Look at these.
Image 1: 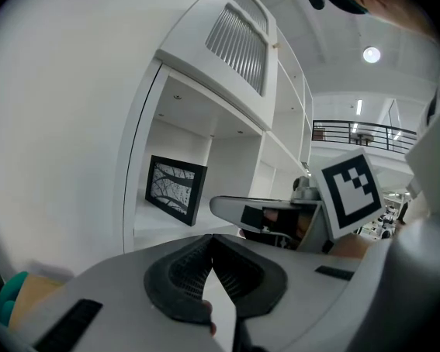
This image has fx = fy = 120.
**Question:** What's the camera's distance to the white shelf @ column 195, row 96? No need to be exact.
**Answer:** 18 centimetres.

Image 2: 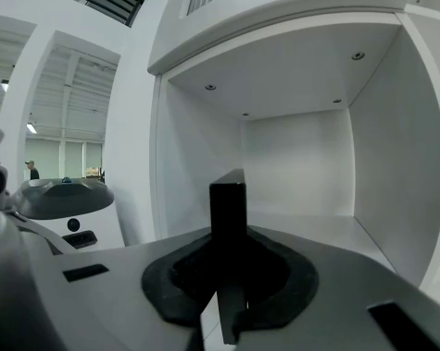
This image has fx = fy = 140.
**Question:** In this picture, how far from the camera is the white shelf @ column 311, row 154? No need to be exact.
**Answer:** 26 centimetres.

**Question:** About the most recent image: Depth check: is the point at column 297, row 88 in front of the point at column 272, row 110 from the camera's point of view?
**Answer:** Yes.

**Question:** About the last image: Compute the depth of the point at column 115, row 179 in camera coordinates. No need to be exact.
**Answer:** 95 centimetres.

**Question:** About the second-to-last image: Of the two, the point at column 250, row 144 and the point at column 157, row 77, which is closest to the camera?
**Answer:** The point at column 157, row 77.

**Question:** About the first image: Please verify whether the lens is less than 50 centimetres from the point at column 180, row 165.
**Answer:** Yes.

